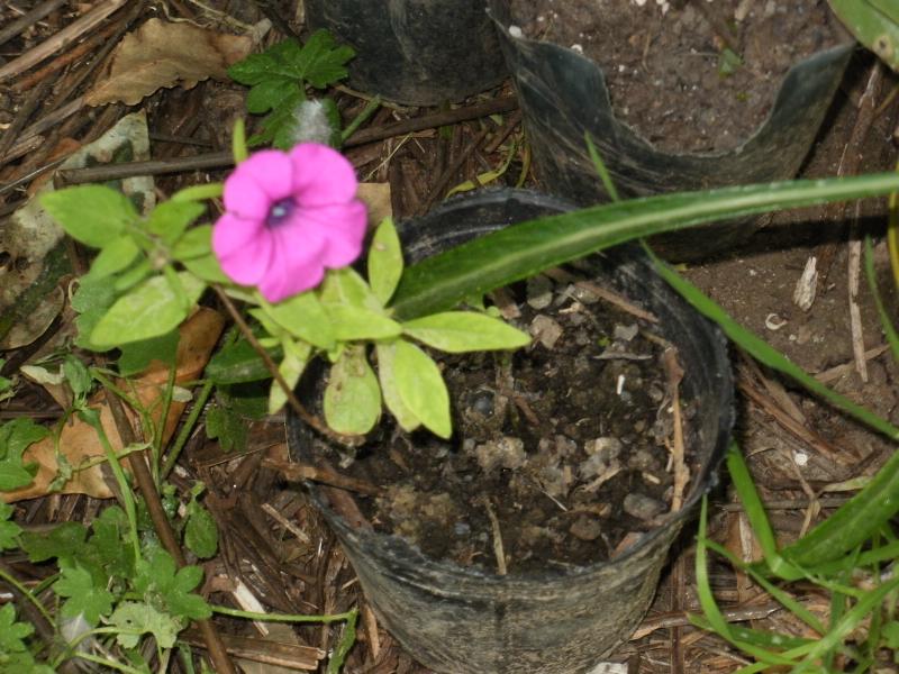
Which object has the greater depth, the pot rim at pixel [559, 575] or the fallen leaf at pixel [165, 61]?
=> fallen leaf
Given 1000 mm, is the dry brown leaf at pixel [148, 397] nearer the camera than that? (yes/no)
=> Yes
How far is the point at [784, 49] from where the picture was taken? In mm, please.
=> 552
How much extra distance from the camera does the point at [405, 7] have compared with the point at [573, 227]? In mm, please.
=> 155
Give me the range from the camera to the point at [645, 510]. In mm, please.
=> 507
